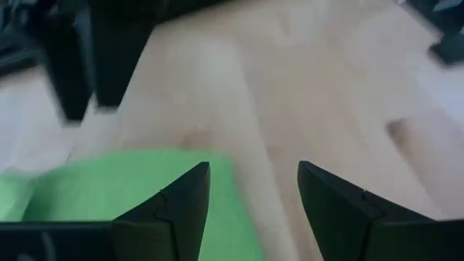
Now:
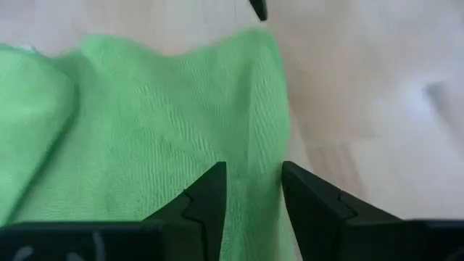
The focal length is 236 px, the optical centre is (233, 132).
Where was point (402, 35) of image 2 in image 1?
[368, 79]
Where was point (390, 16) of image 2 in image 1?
[357, 63]
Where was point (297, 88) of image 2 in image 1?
[276, 137]
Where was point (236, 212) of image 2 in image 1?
[226, 241]
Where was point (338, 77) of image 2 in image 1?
[310, 124]
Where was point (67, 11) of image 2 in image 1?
hidden
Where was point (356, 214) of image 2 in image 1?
on the gripper
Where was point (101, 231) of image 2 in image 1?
on the gripper
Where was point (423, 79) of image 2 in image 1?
[386, 116]
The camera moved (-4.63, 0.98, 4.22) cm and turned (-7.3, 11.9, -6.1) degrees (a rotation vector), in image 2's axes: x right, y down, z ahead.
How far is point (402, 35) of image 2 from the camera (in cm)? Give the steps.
In image 1: (368, 79)
Lens distortion: small
With the camera's turn undone = (368, 79) rotated by (7.3, -11.9, 6.1) degrees = (318, 64)
Disparity in x = 318 - 402 = -84 px
Pixels from centre = 318 - 233 = 85 px
Depth = (focal length × move right - pixels from centre × move ahead) / disparity = (236 × (-4.63) - 85 × 4.22) / (-84) = (-1092.68 - 358.7) / (-84) = -1451.38 / (-84) = 17.3 cm
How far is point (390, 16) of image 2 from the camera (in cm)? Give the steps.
In image 1: (357, 63)
Lens distortion: small
With the camera's turn undone = (357, 63) rotated by (7.3, -11.9, 6.1) degrees = (311, 47)
Disparity in x = 311 - 390 = -79 px
Pixels from centre = 311 - 233 = 78 px
Depth = (focal length × move right - pixels from centre × move ahead) / disparity = (236 × (-4.63) - 78 × 4.22) / (-79) = (-1092.68 - 329.16) / (-79) = -1421.84 / (-79) = 18.0 cm
